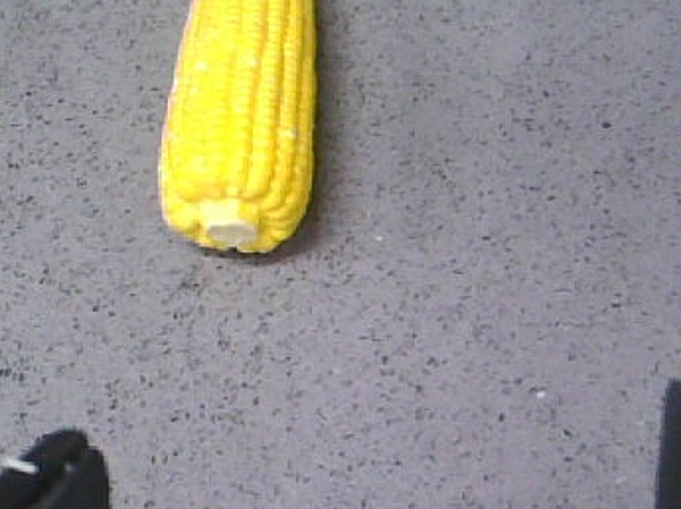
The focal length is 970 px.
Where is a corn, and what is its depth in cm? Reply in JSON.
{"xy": [241, 73], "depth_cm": 33.0}
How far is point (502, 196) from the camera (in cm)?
35.4
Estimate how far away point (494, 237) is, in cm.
34.3
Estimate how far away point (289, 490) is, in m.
0.29
